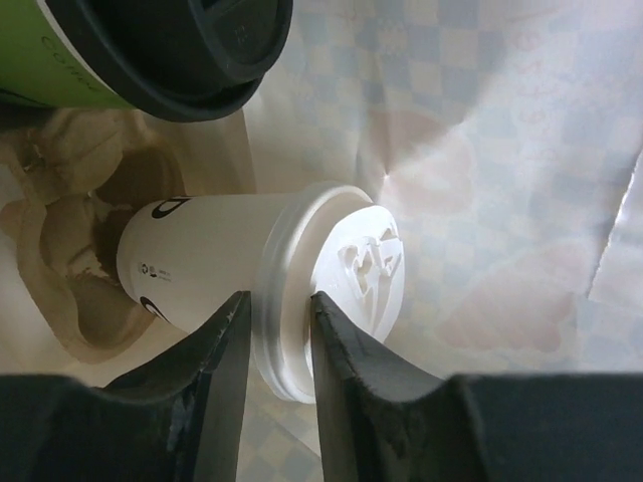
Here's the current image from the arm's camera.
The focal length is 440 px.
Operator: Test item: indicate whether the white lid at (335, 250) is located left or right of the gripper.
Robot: Right.
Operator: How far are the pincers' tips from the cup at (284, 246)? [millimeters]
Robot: 18 millimeters.
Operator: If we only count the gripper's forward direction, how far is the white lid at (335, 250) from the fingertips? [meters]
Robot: 0.020 meters.
